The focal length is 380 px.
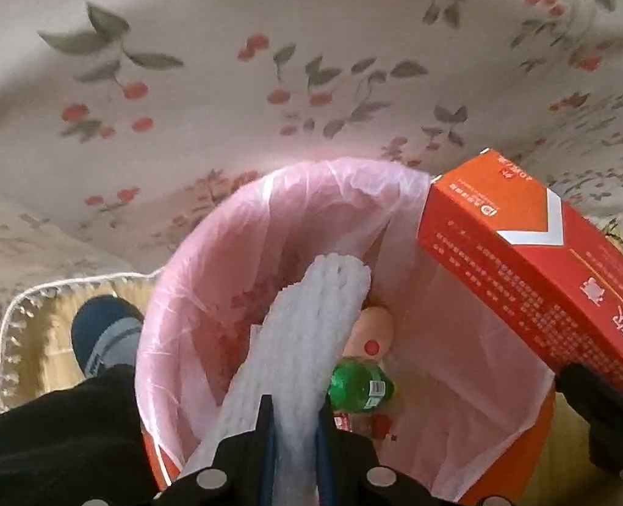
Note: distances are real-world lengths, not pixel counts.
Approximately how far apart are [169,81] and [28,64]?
0.189 ft

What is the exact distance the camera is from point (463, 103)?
189 mm

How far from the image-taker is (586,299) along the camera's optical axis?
0.084 meters

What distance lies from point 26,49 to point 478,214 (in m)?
0.145

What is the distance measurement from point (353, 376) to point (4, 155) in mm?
383

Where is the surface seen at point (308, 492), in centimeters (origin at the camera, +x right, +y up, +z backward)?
(0.0, -6.7, -9.1)

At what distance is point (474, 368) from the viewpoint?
291 mm

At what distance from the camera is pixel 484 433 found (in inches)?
9.87

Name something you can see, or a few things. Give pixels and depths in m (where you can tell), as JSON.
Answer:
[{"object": "white foam net", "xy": [293, 373]}, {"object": "green bottle", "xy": [363, 389], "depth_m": 0.394}, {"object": "orange bin", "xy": [525, 446], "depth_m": 0.214}, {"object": "pink bag", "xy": [195, 299], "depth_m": 0.238}]

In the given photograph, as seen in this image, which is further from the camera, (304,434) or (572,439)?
(572,439)

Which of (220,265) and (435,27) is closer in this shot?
(435,27)

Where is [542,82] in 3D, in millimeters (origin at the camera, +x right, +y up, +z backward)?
(123, 96, -159)

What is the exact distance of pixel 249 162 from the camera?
0.225 meters

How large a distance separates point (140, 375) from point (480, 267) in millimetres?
195

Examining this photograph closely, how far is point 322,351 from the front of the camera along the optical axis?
105mm

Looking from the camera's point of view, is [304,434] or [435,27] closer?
[304,434]

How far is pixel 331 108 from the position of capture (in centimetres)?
18.8

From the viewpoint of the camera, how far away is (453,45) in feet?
0.451
